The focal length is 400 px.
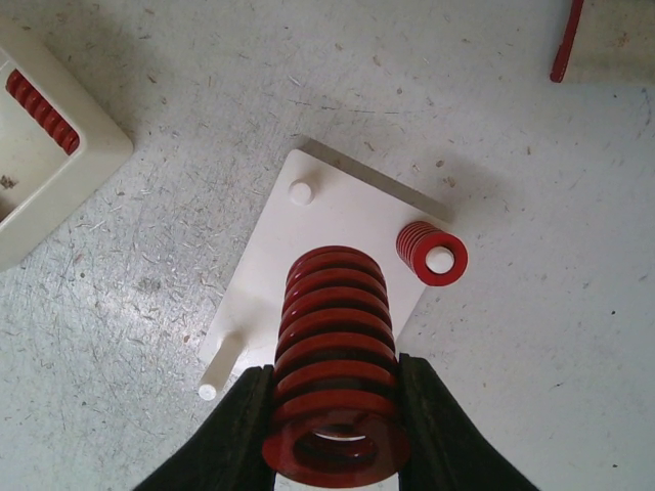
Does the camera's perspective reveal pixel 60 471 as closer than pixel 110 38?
No

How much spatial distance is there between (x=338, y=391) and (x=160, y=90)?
0.249 m

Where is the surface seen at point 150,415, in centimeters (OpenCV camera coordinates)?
(-13.2, 13.1, 30.0)

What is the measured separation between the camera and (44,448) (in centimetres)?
30.6

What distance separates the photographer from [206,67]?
0.255 m

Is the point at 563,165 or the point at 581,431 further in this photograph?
the point at 581,431

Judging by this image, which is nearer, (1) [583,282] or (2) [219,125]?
(2) [219,125]

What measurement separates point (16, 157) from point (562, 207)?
1.219 ft

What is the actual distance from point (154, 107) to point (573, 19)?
0.891 ft

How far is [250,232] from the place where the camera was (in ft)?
0.903

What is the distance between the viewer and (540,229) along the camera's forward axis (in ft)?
0.904

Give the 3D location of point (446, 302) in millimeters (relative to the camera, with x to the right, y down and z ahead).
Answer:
(87, 42, 284)

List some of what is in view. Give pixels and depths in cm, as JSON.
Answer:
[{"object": "large spring", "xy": [334, 331], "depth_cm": 9.2}, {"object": "desk", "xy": [512, 123], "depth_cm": 26.3}, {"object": "smaller spring", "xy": [431, 255], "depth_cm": 20.8}]

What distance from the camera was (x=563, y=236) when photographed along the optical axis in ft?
0.908

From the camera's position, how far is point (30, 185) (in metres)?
0.265

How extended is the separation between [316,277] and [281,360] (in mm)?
25

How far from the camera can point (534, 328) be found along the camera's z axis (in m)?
0.289

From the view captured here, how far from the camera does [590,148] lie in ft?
0.873
